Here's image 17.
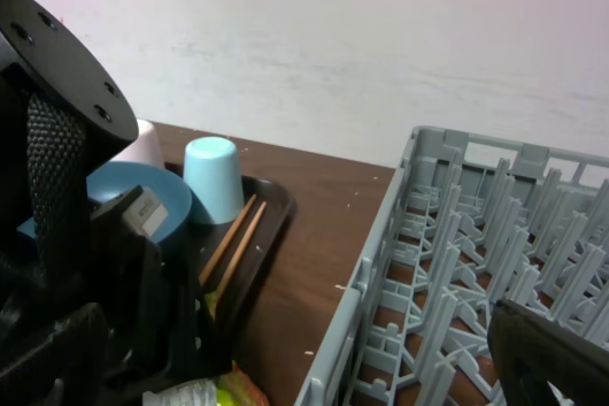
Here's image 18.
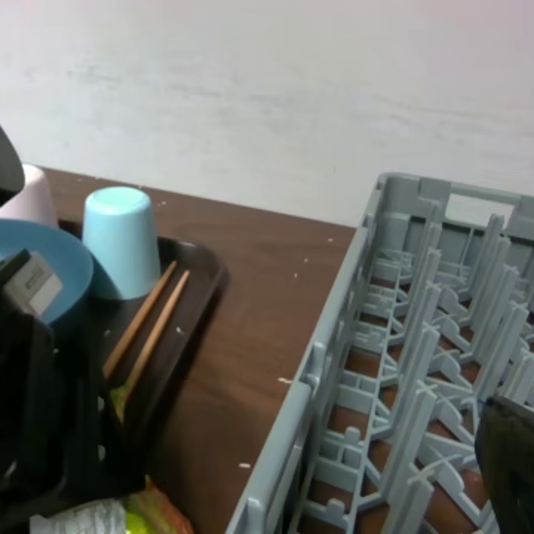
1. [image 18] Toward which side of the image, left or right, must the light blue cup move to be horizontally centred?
right
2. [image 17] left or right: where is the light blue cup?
left
